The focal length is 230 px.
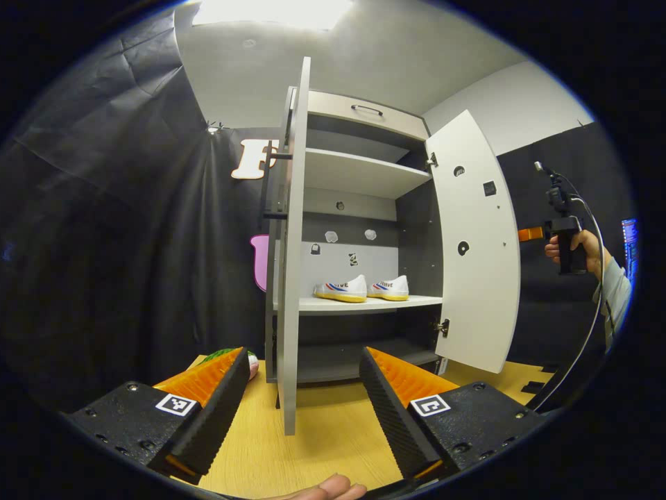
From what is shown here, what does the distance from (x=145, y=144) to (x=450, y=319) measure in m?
1.100

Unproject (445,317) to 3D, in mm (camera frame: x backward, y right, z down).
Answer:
(-554, 328, 214)

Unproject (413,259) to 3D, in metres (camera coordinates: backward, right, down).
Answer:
(-0.755, 0.290, 0.037)

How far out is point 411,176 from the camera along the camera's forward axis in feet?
2.179

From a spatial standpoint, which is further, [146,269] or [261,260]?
[261,260]

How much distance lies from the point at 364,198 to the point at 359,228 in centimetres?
13.9

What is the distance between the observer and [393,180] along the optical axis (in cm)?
70.9

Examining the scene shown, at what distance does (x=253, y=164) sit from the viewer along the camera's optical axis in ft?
3.282

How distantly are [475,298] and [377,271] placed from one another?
435mm

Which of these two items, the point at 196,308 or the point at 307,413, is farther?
the point at 196,308

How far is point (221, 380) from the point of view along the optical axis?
0.091 m

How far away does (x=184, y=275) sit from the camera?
0.822 metres

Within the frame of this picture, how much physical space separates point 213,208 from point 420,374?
3.582ft

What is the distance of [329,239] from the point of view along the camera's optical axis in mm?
792

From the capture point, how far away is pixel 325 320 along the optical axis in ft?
2.482

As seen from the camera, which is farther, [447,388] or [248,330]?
[248,330]

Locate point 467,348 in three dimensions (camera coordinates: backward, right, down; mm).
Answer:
(-443, 358, 281)

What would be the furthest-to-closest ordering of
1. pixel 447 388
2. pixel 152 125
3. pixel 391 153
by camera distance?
pixel 391 153 → pixel 152 125 → pixel 447 388

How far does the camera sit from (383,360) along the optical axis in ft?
0.426

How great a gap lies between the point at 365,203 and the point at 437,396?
2.702 feet

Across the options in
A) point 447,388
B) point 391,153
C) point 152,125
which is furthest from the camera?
point 391,153

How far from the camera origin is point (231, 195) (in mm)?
973

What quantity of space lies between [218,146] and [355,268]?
100.9cm
